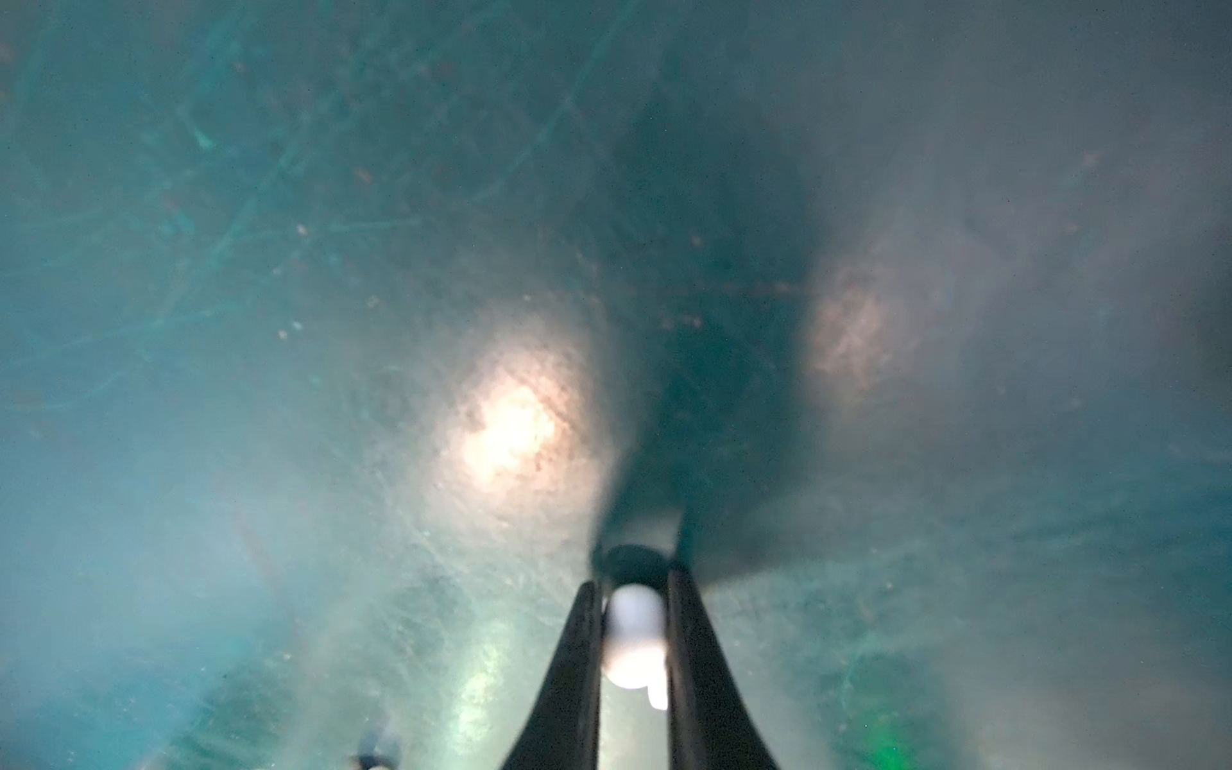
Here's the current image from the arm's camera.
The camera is 0.060 meters above the tabletop.
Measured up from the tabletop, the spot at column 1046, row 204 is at 0.000 meters.
